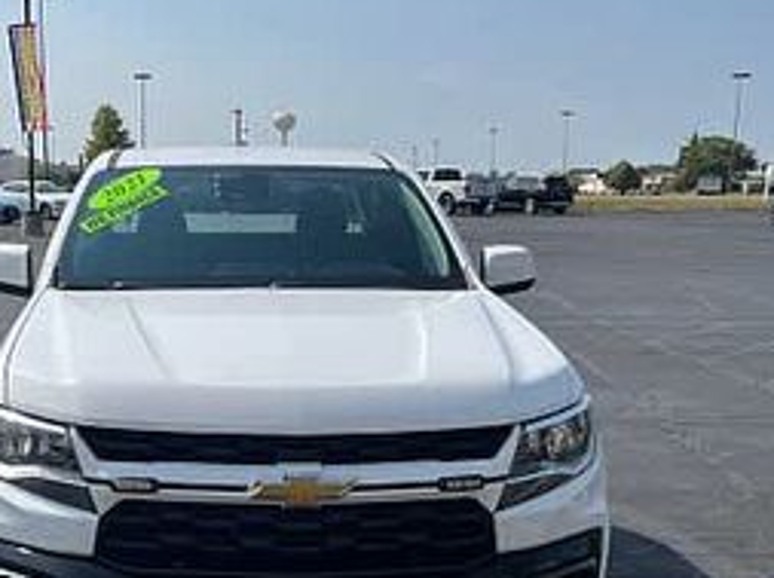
Measured end to end, the truck front grille near (292, 448) is approximately 1.16m.
The Euclidean distance from the truck front grille near (292, 448) to the truck hood near (282, 362) measures 0.39m.
